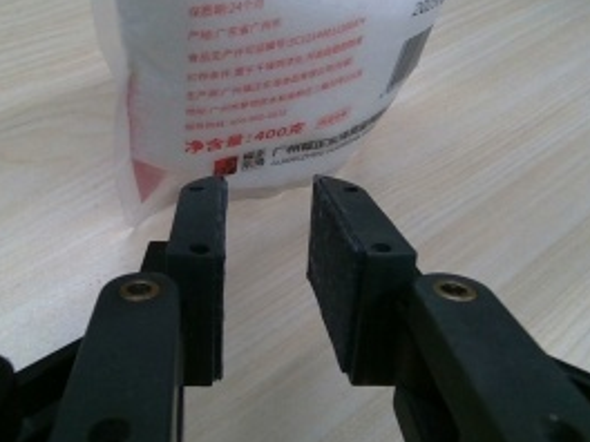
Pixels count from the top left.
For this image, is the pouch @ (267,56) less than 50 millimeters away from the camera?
No.
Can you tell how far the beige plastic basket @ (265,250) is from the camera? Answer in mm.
Beige plastic basket not found.
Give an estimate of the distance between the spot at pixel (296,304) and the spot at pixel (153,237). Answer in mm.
53 millimeters.
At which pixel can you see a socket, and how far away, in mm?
No socket in this image.
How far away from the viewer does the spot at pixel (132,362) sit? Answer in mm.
59 millimeters.
